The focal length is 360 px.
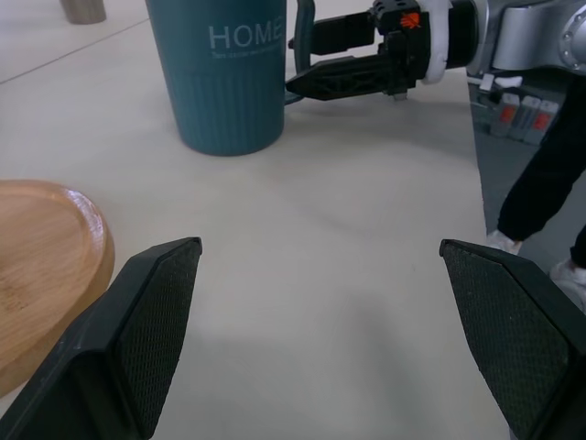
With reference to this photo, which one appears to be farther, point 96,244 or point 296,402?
point 96,244

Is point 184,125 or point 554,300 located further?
point 184,125

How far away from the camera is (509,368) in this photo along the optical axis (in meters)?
0.071

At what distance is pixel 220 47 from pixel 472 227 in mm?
162

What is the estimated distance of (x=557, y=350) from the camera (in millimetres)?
60

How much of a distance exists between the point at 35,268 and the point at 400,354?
0.161 m

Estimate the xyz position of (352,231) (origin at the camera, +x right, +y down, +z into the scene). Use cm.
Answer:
(3.1, 0.5, 18.6)

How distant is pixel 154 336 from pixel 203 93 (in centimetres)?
16.0

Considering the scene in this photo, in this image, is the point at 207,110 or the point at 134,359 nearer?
the point at 134,359

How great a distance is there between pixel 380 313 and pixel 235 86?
139mm

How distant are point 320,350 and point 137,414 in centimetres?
8.4

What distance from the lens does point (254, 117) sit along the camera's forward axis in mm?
216

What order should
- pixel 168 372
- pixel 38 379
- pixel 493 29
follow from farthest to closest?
pixel 493 29
pixel 168 372
pixel 38 379

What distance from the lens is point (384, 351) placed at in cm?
13.7

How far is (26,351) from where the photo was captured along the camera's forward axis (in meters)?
0.132

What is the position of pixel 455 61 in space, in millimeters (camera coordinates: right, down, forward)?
(108, -106, 238)

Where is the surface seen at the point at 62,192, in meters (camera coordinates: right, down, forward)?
(-0.121, -0.015, 0.189)

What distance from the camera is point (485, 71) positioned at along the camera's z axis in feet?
0.791

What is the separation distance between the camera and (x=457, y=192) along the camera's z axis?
0.214 m

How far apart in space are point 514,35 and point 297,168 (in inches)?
6.09

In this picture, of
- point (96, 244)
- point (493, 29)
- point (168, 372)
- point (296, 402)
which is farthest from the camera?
point (493, 29)

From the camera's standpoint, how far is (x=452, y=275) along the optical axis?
9.8 centimetres

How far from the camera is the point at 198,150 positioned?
23.3cm
